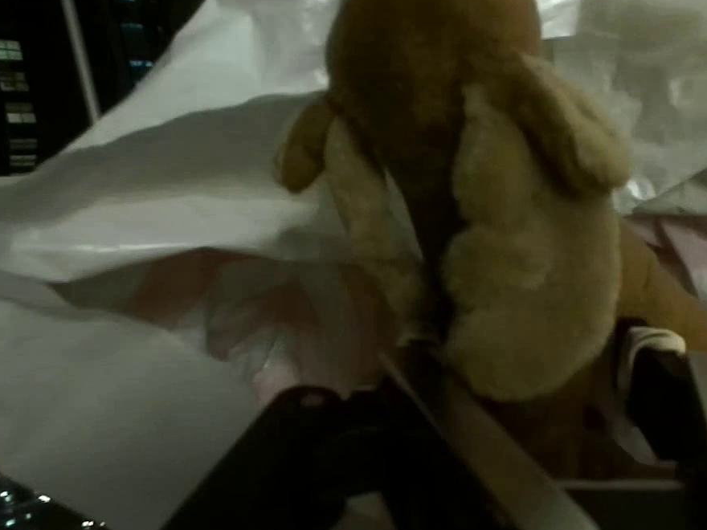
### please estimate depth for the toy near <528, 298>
Around 114 mm

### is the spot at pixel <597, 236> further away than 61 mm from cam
Yes

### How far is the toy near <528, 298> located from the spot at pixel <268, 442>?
Around 55 mm

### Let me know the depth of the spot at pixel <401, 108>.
Around 115 mm

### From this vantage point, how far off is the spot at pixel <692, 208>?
Around 171 mm

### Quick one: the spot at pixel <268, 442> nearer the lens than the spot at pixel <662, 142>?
Yes

